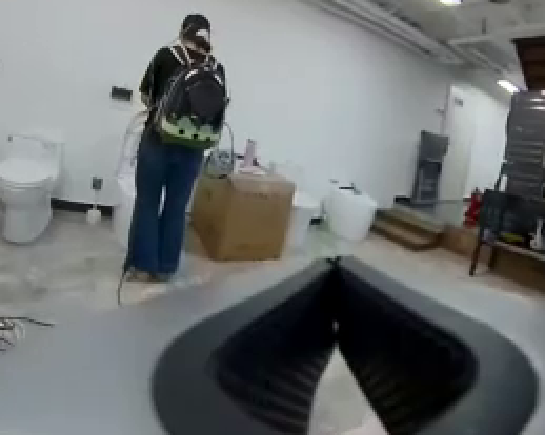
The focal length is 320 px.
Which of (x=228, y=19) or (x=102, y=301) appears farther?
(x=228, y=19)

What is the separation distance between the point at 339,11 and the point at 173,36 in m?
1.823

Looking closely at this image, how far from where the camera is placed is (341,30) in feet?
10.089

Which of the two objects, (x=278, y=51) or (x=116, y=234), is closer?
(x=116, y=234)

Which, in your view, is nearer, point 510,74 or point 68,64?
point 68,64

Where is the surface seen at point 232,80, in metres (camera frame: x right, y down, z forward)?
(-0.407, -1.244, 2.768)

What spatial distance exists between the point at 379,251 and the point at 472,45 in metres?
2.970

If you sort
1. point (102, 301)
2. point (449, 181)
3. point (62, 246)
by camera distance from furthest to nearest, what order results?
point (449, 181), point (62, 246), point (102, 301)

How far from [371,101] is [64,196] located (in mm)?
3406

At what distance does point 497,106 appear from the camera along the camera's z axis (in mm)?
5002

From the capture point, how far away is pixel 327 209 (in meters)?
3.606

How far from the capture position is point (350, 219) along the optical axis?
3.363m

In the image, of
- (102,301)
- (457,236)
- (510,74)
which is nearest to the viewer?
(102,301)

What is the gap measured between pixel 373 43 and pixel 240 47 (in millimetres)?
1786

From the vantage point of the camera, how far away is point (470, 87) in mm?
4489

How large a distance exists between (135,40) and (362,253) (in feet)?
9.249

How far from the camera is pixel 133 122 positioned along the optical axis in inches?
93.00

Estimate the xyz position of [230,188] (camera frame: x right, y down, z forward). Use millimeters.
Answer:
(-300, -201, 2289)

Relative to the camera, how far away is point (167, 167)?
5.652 ft

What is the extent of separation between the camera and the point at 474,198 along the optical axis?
3.486 m

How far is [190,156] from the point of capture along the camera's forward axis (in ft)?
5.705

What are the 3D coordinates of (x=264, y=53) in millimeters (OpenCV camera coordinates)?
(-123, -1573, 2800)

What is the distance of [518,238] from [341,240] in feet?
5.867
